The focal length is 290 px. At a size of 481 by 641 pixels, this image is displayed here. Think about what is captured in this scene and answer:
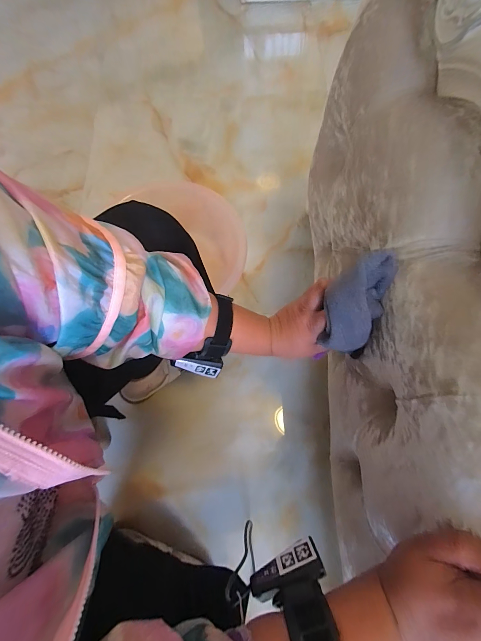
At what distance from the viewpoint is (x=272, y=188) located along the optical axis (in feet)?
2.99

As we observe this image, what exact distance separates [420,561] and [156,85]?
4.644 feet

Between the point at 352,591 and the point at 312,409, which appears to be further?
the point at 312,409

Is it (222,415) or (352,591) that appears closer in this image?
(352,591)

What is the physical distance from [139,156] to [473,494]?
109.7 cm

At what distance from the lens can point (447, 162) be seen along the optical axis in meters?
0.25

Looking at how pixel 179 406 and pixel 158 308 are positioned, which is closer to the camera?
pixel 158 308

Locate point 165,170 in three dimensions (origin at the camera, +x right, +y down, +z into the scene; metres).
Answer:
(-0.234, -0.469, 0.911)

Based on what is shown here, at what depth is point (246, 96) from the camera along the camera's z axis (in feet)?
3.28

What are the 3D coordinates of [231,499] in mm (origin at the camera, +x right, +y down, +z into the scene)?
(-19, 387, 631)

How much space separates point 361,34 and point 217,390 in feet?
2.23

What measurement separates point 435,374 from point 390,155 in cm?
23.1

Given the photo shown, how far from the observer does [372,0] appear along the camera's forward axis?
1.222 feet

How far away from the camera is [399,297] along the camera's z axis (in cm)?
28.4

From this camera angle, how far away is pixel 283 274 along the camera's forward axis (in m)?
0.80

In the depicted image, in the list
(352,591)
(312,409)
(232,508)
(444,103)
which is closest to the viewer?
(352,591)

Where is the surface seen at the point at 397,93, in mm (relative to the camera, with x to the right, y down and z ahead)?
(171, -248, 318)

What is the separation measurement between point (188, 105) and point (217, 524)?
1.25 metres

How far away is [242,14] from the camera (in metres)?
1.18

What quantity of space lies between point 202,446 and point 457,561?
56.0 cm

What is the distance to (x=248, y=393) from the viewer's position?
721 millimetres

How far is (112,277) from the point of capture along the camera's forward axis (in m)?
0.24

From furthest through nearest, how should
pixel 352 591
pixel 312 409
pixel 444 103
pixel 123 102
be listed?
pixel 123 102 > pixel 312 409 > pixel 444 103 > pixel 352 591
